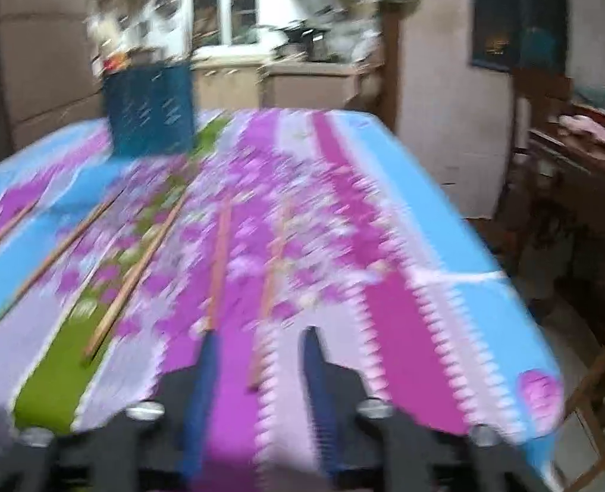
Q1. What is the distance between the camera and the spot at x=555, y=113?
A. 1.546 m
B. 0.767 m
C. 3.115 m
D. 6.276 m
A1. A.

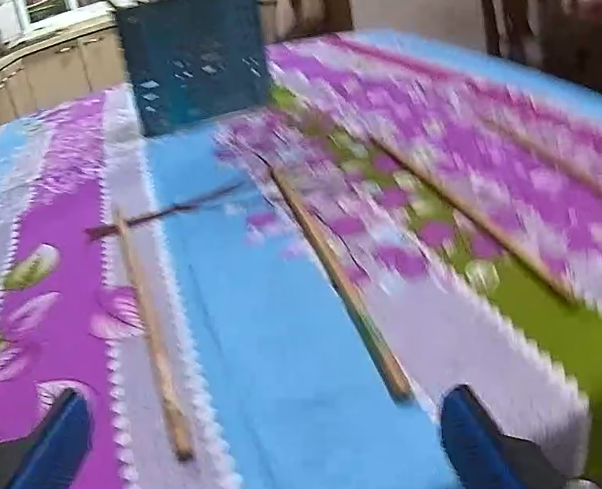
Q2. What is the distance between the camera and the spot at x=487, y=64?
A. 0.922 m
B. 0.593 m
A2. B.

